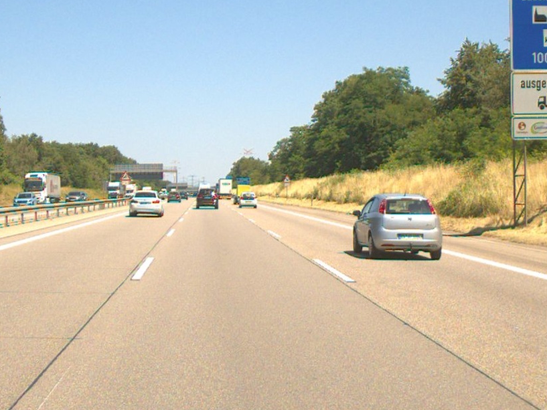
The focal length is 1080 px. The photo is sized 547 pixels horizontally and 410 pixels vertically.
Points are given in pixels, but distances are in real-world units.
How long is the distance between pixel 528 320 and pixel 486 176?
37.7 metres

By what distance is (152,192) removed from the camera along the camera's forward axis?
196ft

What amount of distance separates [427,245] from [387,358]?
13748 mm

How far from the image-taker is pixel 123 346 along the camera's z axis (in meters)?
10.6

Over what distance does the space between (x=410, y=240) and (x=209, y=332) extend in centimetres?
1239

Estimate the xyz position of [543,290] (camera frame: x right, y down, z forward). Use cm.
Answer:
(427, 129, 1728)

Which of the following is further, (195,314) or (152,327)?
(195,314)

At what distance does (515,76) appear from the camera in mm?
39181

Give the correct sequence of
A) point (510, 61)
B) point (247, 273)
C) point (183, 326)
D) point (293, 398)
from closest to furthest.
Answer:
point (293, 398) → point (183, 326) → point (247, 273) → point (510, 61)

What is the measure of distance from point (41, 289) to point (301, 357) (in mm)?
7287

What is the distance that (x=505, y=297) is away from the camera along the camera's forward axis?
52.5 feet

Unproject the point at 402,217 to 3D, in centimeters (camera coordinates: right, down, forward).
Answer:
(281, 26, 2373)

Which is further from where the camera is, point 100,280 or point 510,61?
point 510,61

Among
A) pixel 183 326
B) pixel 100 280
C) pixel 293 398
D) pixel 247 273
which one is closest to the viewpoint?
pixel 293 398

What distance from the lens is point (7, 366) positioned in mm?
9328

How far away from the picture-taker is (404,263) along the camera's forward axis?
23026 mm

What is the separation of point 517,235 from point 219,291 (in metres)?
20.7

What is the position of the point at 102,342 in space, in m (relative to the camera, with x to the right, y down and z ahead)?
(-1.73, 1.32, 10.85)

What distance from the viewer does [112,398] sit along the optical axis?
7937 millimetres

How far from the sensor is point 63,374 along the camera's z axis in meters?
8.93

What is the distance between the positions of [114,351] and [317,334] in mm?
2444

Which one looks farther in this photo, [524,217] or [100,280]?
[524,217]

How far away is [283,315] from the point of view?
1347 cm
